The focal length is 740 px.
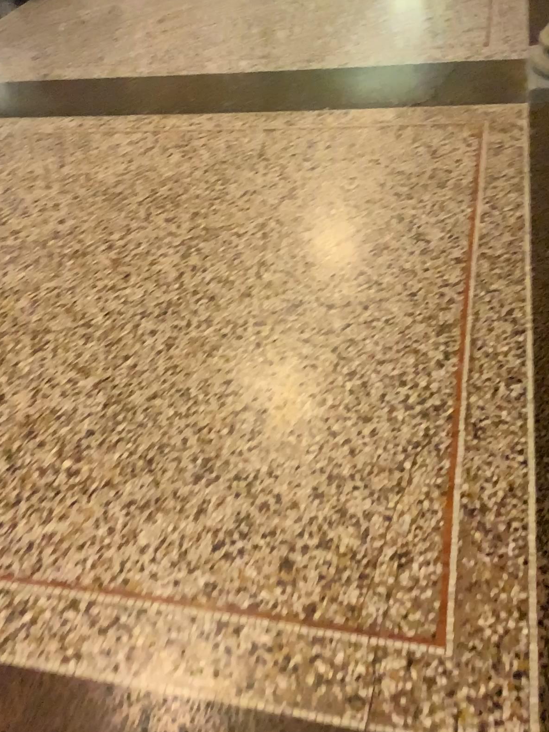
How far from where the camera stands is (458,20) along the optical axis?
4181mm

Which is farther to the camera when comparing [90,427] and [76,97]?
[76,97]

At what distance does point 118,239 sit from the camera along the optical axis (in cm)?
277

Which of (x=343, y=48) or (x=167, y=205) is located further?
(x=343, y=48)

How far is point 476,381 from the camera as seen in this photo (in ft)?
6.41

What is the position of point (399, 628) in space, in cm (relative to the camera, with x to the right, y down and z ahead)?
(25, 52, 146)

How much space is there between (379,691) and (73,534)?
31.1 inches

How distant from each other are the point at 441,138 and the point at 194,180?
1.05 meters

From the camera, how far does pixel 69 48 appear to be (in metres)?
4.80

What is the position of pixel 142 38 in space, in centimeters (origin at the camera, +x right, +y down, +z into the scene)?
(-86, -214, 479)

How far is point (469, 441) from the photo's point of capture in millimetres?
1803

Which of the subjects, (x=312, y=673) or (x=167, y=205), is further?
(x=167, y=205)

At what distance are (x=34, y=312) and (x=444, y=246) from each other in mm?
1392

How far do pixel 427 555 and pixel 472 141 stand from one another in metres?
2.03

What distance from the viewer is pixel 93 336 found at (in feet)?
7.59

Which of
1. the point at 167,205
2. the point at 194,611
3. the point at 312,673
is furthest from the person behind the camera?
the point at 167,205

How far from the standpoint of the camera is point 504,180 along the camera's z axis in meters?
2.75

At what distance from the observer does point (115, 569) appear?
5.40 feet

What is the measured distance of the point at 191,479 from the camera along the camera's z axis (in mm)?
1821

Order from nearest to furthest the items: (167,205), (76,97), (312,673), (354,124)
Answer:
(312,673) < (167,205) < (354,124) < (76,97)

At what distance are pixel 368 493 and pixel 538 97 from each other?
7.76ft

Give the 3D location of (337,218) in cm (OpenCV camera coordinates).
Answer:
(23, -54, 269)

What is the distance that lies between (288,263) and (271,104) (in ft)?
4.91
